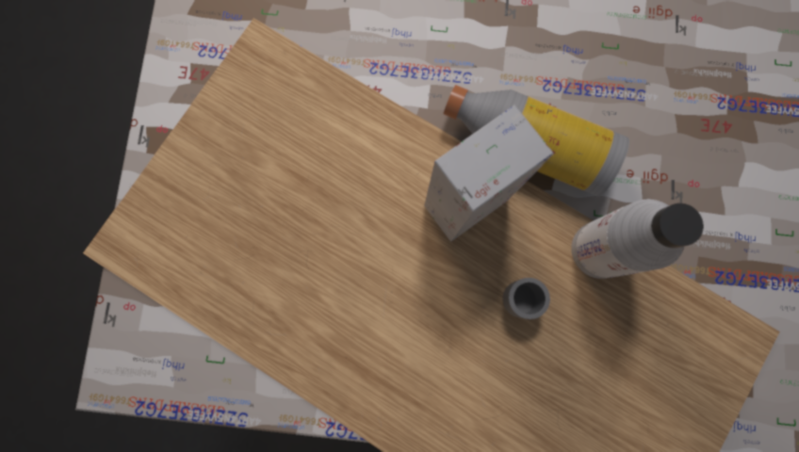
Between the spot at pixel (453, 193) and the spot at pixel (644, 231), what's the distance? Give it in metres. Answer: 0.142
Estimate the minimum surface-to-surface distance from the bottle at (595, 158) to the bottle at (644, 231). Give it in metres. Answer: 0.020
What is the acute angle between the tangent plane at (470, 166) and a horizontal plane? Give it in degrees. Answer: 0
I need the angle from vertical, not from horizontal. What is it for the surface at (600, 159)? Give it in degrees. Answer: 72
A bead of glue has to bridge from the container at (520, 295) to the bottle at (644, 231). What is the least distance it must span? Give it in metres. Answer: 0.045
